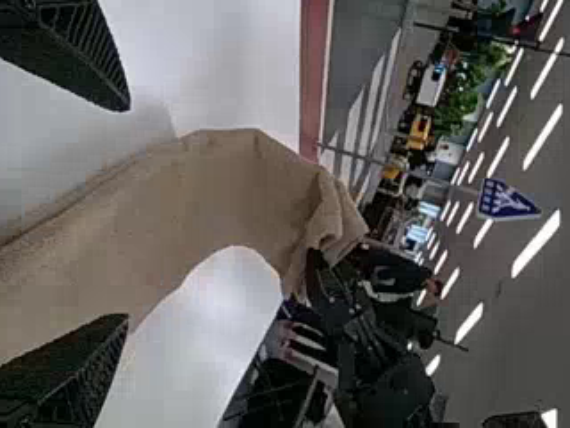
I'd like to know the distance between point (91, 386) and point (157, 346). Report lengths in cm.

approx. 30.6 cm

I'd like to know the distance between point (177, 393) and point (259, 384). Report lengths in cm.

approx. 383.5 cm

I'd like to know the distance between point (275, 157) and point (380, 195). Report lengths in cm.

approx. 769.7 cm

